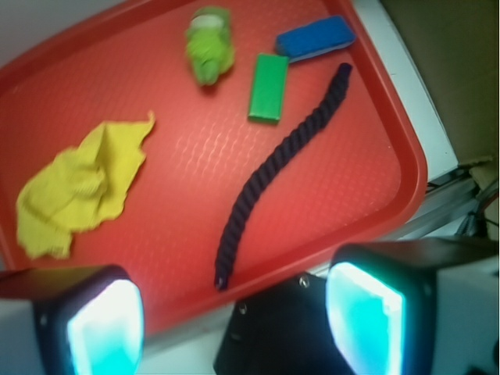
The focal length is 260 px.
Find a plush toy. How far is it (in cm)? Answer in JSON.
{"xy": [208, 50], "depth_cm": 21.8}
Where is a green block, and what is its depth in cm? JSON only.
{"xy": [268, 90], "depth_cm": 23.2}
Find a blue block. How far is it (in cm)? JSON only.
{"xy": [325, 35], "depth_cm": 23.1}
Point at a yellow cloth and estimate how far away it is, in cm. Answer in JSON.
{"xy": [79, 191], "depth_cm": 21.1}
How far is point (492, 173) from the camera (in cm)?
22.2
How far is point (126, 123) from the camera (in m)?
0.24
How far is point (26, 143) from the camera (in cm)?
24.2
